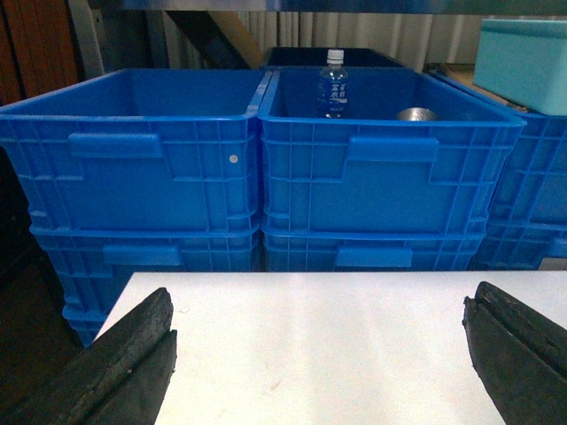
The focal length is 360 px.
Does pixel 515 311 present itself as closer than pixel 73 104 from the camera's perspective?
Yes

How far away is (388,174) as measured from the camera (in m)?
0.439

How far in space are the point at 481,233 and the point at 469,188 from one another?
76mm

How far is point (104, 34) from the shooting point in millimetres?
717

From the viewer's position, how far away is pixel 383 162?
42.9 cm

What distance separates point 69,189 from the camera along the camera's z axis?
44.9 cm

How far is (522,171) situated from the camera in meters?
0.481

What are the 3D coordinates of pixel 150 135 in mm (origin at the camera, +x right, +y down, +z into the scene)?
(-159, -95, 402)

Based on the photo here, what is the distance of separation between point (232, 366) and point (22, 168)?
35.2 cm

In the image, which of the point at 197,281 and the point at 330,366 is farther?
the point at 197,281

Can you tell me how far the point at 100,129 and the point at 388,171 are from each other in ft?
1.115

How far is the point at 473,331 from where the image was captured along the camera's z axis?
0.099 metres

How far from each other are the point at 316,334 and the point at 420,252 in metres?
0.197

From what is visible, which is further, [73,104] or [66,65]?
[66,65]

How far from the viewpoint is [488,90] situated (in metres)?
0.570

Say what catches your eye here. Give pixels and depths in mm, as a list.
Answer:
- blue crates (268, 177): 449 mm

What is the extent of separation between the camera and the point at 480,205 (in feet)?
1.541

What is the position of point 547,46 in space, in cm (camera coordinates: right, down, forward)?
(30.8, -21.0, 43.1)
